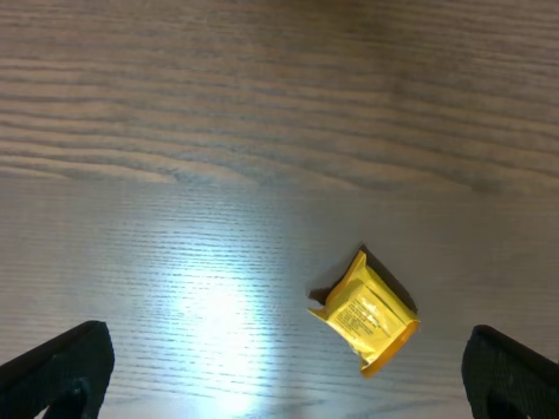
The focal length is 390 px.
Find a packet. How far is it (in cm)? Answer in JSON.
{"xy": [365, 312], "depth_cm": 27.5}
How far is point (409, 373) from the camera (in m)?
0.319
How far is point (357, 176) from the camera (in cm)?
28.1
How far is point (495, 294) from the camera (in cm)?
30.6
